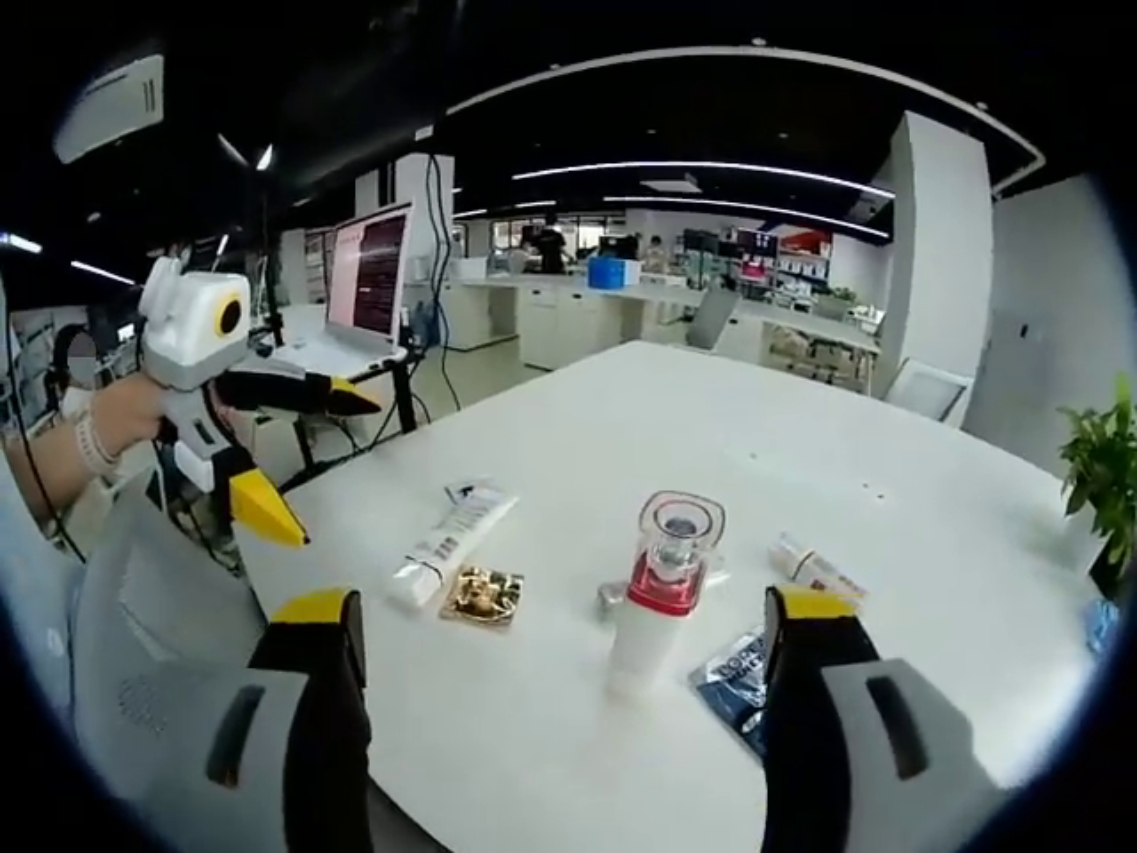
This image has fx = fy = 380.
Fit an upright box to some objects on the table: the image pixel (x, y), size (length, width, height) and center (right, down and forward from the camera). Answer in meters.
- white bottle with red cap: [681, 532]; [0.037, 0.034, 0.162]; [0.048, 0.116, 0.191] m
- white tube: [436, 557]; [0.171, 0.046, 0.029]; [-0.109, 0.114, 0.341] m

